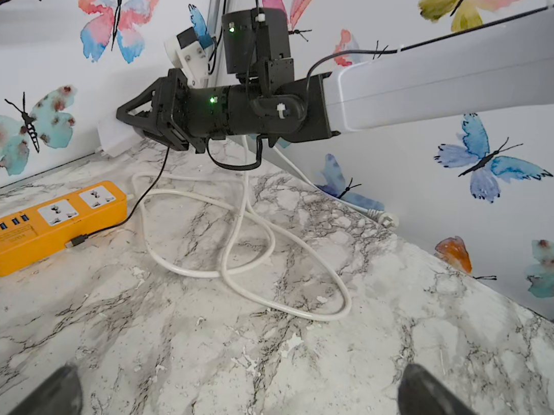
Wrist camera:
Prompt: Would you need to slide right to line up with the orange power strip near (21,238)? True or false?
Response: False

Prompt: Would you need to slide right to line up with the white charger block near (119,137)? True or false?
Response: False

Prompt: Estimate how far from the lens the white charger block near (119,137) is. (in inches)
Response: 16.7

